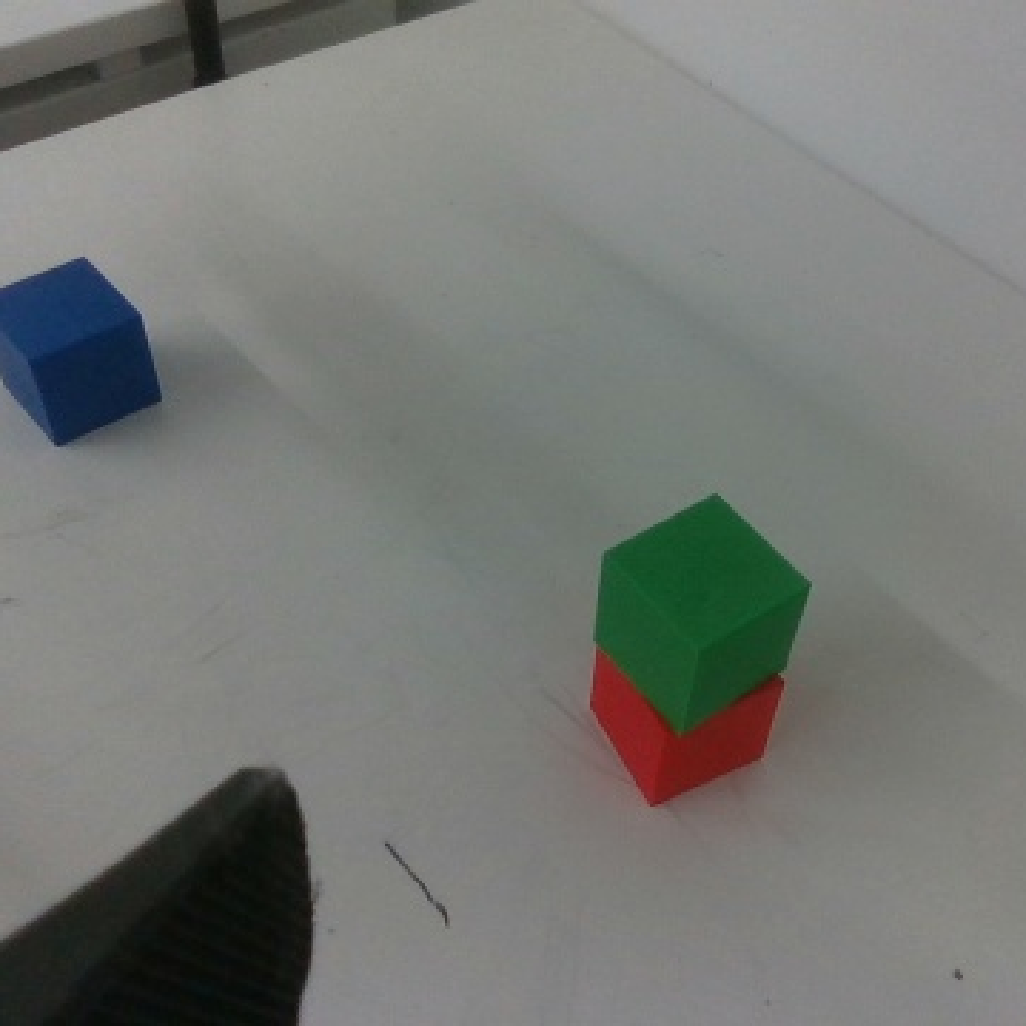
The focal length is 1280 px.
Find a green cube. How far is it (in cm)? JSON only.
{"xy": [702, 594], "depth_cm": 41.8}
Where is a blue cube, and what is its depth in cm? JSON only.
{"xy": [61, 326], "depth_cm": 54.2}
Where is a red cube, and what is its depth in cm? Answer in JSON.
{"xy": [676, 759], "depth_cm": 46.0}
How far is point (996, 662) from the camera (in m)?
0.538
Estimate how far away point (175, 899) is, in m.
0.089
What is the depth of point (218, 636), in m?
0.506
